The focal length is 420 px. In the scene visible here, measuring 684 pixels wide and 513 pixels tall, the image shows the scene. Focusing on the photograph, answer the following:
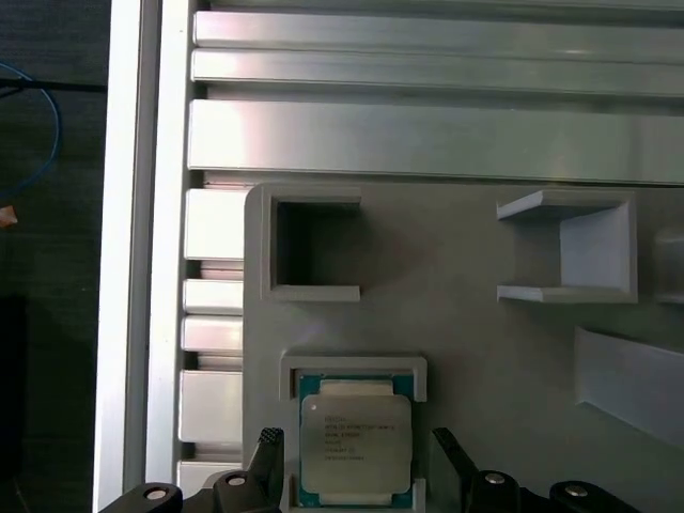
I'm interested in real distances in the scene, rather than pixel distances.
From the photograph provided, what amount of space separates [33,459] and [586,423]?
1266 mm

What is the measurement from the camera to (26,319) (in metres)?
1.021

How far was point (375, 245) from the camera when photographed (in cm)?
17.8

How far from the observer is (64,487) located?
3.333ft

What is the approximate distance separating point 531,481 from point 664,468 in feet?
0.188

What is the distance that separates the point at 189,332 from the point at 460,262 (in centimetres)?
12.1

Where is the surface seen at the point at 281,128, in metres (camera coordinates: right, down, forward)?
(-0.027, -0.058, 0.185)

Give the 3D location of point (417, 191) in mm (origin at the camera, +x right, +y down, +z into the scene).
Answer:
(32, -30, 179)

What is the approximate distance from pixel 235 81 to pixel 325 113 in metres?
0.043

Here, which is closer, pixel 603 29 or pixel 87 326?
pixel 603 29

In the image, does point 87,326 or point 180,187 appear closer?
point 180,187

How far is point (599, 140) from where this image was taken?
186 millimetres

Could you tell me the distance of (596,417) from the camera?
0.178 metres

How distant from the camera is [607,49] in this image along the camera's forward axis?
187 mm

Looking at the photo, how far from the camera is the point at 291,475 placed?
6.55 inches

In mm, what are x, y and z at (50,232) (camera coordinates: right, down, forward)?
(-719, -72, 1030)

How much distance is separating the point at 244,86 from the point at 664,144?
0.621 feet

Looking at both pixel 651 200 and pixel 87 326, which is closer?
pixel 651 200

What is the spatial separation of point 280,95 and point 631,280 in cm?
15.6

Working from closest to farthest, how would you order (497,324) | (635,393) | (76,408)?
(635,393) → (497,324) → (76,408)

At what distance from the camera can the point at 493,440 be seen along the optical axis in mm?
178

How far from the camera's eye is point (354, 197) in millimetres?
142

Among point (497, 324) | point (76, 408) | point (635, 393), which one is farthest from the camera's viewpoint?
point (76, 408)
